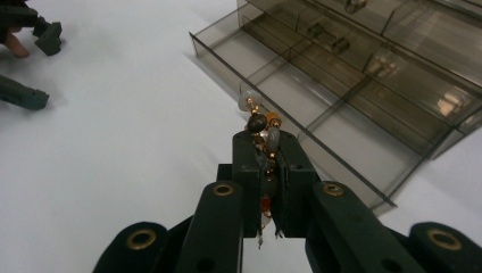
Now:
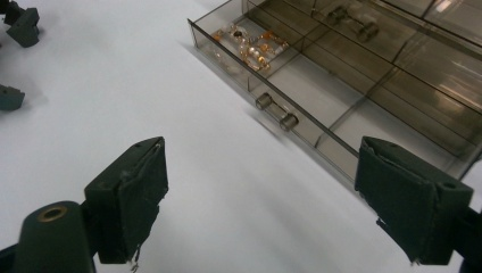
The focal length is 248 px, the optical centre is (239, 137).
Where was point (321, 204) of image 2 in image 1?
hidden
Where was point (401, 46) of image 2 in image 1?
[369, 57]
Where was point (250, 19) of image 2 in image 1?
[246, 32]
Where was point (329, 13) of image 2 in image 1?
[308, 28]
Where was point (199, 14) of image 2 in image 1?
[200, 27]
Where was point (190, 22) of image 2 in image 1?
[191, 35]
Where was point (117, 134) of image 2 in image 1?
[126, 131]
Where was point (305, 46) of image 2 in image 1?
[292, 56]
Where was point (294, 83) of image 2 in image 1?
[282, 89]
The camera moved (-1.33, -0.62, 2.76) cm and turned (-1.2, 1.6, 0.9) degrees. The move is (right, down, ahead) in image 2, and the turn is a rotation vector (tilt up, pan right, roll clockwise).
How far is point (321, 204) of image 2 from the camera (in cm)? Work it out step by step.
In image 1: hidden, so can't triangulate
Estimated depth: about 16.2 cm
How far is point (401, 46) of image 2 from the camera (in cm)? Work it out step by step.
In image 1: (369, 57)
Lens distortion: small
With the camera's turn undone = (369, 57) rotated by (1.2, -1.6, -0.9) degrees = (360, 50)
Shift in x = 360 - 401 = -41 px
Pixels from centre = 360 - 239 = 121 px
Depth = (focal length * move right - pixels from centre * move ahead) / shift = (248 * (-1.33) - 121 * 2.76) / (-41) = (-329.84 - 333.96) / (-41) = -663.8 / (-41) = 16.2 cm
